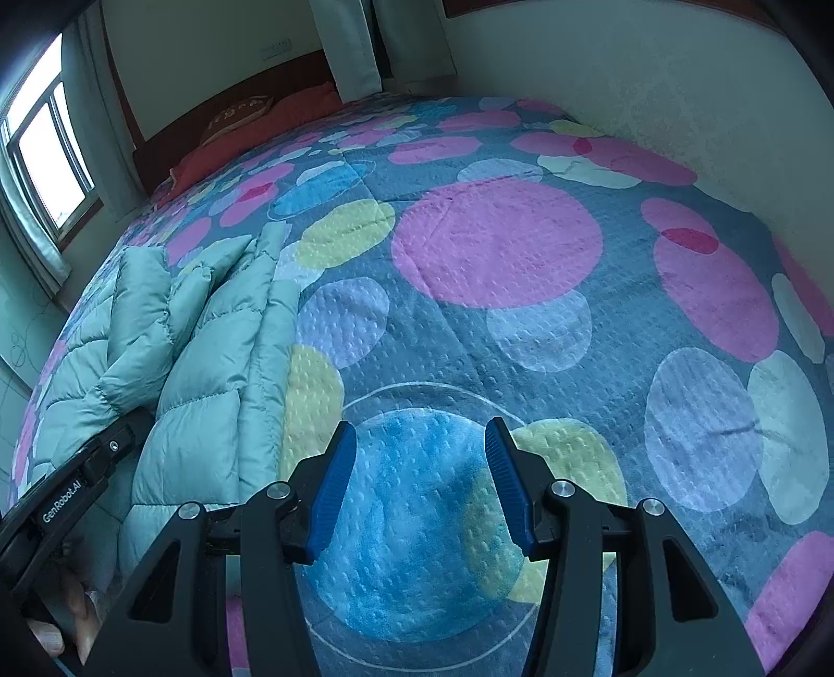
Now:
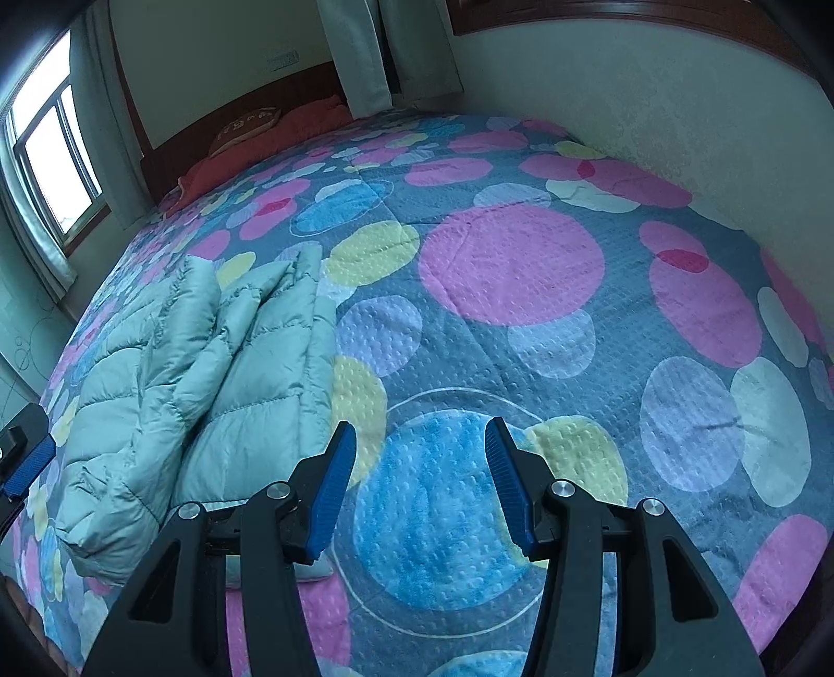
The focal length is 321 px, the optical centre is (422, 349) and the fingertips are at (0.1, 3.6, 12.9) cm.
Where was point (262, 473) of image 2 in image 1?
[196, 476]
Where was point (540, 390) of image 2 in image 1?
[524, 386]
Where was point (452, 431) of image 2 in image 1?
[416, 434]
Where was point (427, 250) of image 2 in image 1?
[402, 227]
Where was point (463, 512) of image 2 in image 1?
[424, 533]
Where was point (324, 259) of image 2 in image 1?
[295, 241]
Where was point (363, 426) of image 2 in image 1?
[316, 426]
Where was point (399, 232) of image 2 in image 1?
[375, 210]
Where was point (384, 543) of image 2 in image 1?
[333, 563]
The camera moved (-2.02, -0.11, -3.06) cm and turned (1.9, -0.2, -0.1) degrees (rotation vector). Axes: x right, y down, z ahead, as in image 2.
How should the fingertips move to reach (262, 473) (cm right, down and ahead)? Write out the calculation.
Same point in image 1: (196, 476)
Lens distortion: too large to triangulate
Depth by eye ≈ 14.1 cm
Right of the camera ≈ -8.2 cm
Down from the camera ≈ 6.4 cm
From the fingertips = (right, down, depth) - fingertips = (-8.2, 6.4, 14.1) - (0.1, 3.6, 12.9) = (-8.3, 2.8, 1.2) cm
Between the fingers? no
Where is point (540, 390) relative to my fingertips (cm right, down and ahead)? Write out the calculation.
Same point in image 1: (524, 386)
Lens distortion: too large to triangulate
Depth by eye ≈ 18.5 cm
Right of the camera ≈ 7.2 cm
Down from the camera ≈ 2.5 cm
From the fingertips = (right, down, depth) - fingertips = (7.2, 2.5, 18.5) - (0.1, 3.6, 12.9) = (7.1, -1.1, 5.6) cm
Between the fingers? no
